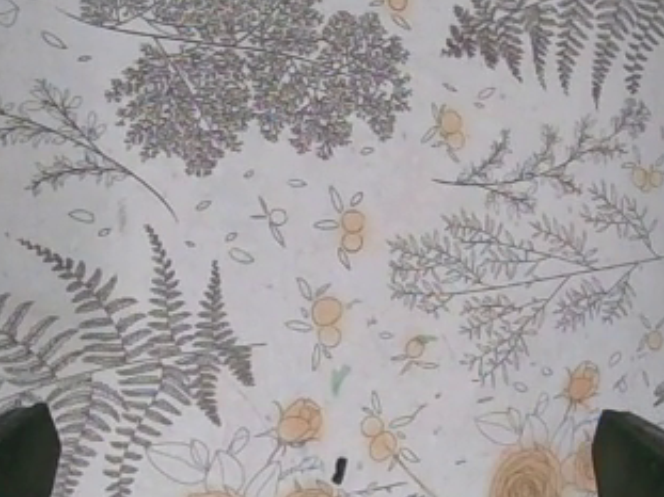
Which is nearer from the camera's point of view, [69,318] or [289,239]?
[69,318]

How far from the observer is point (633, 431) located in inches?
5.14

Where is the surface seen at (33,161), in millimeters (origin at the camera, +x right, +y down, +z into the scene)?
(-101, -29, 312)

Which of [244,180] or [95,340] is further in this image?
[244,180]

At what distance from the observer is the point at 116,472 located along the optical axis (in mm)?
323

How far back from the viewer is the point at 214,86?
340 mm

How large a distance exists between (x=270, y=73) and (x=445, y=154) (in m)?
0.08

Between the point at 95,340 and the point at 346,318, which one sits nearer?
the point at 95,340

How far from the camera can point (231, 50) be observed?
34.3cm

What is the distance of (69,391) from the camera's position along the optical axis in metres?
0.32

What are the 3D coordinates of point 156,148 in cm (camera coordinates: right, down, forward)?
(-6.2, -3.5, 33.0)

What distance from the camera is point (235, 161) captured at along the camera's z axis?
1.126 feet

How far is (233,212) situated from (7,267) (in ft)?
0.27

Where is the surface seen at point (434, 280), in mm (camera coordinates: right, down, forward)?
(42, 14, 380)

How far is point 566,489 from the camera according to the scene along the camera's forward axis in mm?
412

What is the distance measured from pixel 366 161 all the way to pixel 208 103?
68mm

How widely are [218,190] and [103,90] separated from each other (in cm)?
5.3

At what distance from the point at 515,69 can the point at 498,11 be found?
0.03 m

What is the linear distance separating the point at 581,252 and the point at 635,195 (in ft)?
0.14

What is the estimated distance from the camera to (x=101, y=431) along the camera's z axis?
0.32 meters

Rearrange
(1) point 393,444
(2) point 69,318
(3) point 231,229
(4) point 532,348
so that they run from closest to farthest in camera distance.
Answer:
(2) point 69,318, (3) point 231,229, (1) point 393,444, (4) point 532,348

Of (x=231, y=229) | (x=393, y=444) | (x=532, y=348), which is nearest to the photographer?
(x=231, y=229)

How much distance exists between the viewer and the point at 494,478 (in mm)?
394
